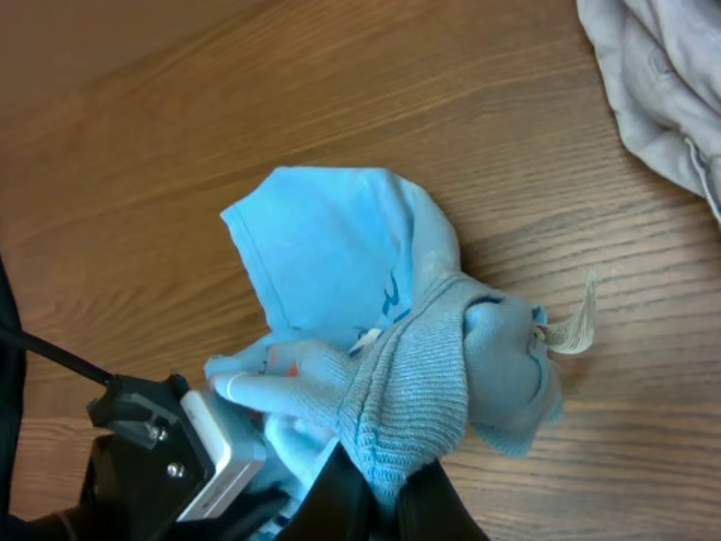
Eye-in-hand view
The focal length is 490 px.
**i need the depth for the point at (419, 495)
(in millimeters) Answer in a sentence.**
That's 63 mm.

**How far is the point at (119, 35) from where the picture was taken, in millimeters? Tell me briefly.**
Maybe 493 mm.

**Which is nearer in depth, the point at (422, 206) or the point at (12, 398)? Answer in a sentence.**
It looks like the point at (422, 206) is nearer.

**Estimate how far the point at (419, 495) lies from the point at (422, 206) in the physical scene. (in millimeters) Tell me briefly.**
~278 mm

